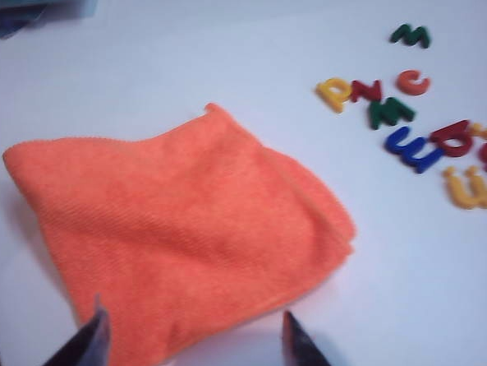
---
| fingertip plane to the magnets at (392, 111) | 20.3 cm |
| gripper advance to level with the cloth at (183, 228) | 9.3 cm |
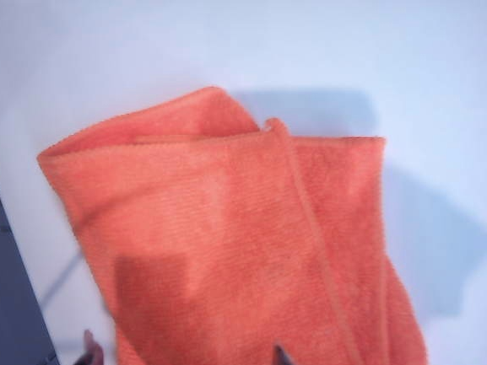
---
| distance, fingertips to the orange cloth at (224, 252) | 8.0 cm |
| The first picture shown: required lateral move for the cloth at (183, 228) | left |
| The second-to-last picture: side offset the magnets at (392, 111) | 12.7 cm right |
